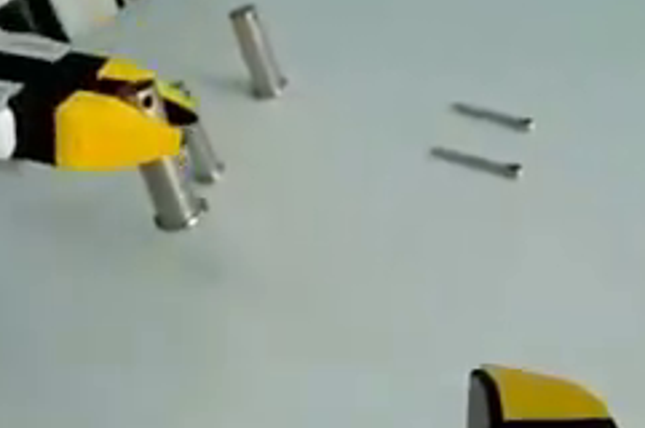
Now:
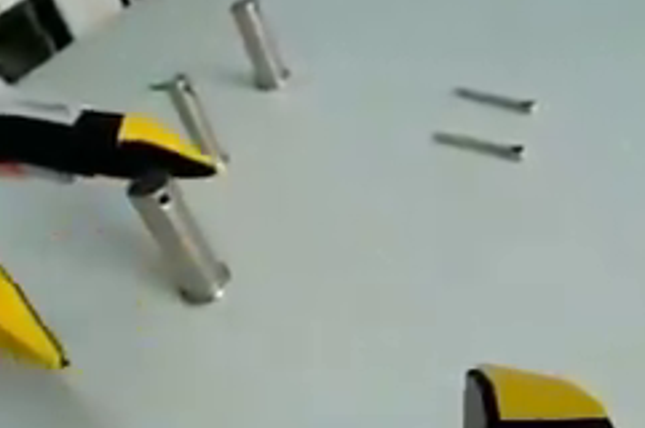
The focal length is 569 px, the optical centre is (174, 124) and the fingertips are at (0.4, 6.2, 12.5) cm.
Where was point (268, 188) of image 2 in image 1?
[267, 195]
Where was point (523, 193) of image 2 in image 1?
[518, 207]
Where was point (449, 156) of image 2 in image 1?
[445, 170]
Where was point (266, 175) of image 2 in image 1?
[263, 182]
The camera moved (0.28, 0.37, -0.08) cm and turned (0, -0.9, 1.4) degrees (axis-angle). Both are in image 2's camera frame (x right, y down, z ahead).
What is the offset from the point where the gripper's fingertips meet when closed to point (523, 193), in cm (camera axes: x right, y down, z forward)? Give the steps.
Same point in image 1: (518, 207)
Lens distortion: too large to triangulate
Depth by eye ≈ 21.9 cm
Right of the camera ≈ 15.6 cm
Down from the camera ≈ 3.1 cm
From the fingertips = (right, down, depth) - fingertips = (15.6, 3.1, 21.9) - (0.4, 6.2, 12.5) = (15.2, -3.1, 9.4) cm
Between the fingers? no
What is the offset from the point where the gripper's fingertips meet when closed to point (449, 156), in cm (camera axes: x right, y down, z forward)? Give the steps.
Same point in image 1: (445, 170)
Lens distortion: too large to triangulate
Depth by eye ≈ 26.2 cm
Right of the camera ≈ 13.8 cm
Down from the camera ≈ 1.6 cm
From the fingertips = (right, down, depth) - fingertips = (13.8, 1.6, 26.2) - (0.4, 6.2, 12.5) = (13.4, -4.6, 13.7) cm
Between the fingers? no
